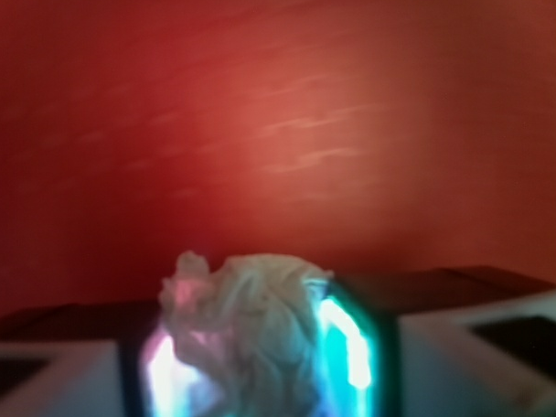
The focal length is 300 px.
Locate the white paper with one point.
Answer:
(254, 334)

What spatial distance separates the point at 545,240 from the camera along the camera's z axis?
0.292 feet

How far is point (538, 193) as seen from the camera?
0.087m

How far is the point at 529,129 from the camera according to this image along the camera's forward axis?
85 mm

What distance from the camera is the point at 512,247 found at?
8.8cm
